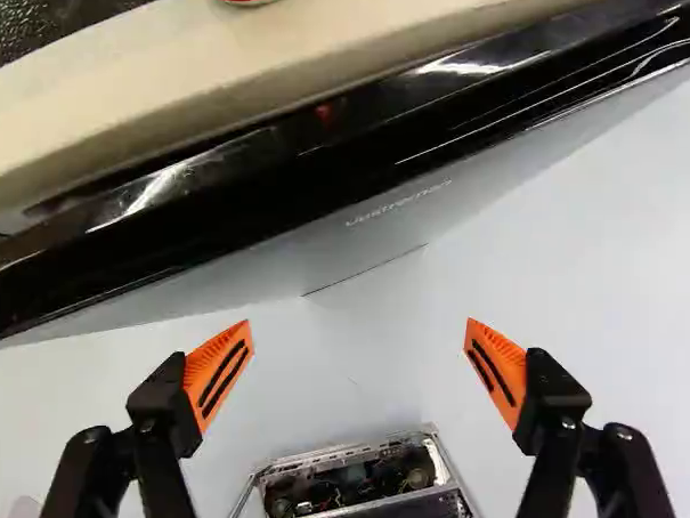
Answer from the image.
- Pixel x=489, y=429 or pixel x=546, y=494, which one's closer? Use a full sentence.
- Pixel x=546, y=494 and pixel x=489, y=429 differ in depth, and the closer of them is pixel x=546, y=494.
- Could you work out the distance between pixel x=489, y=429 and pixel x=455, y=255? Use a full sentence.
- The vector from pixel x=489, y=429 to pixel x=455, y=255 has a length of 567 mm.
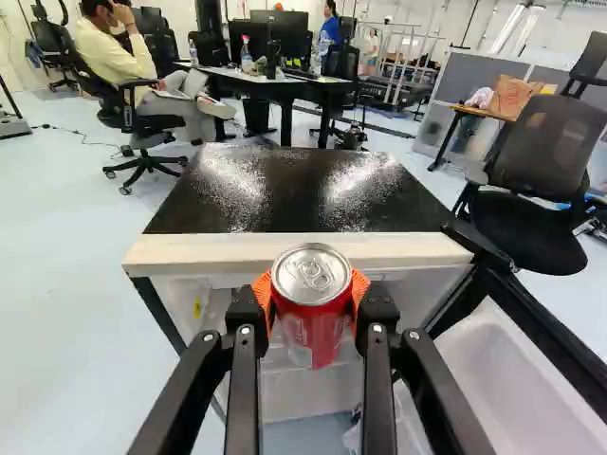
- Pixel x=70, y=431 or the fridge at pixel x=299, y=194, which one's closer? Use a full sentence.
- The fridge at pixel x=299, y=194 and pixel x=70, y=431 differ in depth, and the closer of them is the fridge at pixel x=299, y=194.
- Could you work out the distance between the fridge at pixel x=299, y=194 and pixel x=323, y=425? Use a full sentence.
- The vector from the fridge at pixel x=299, y=194 to pixel x=323, y=425 has a length of 826 mm.
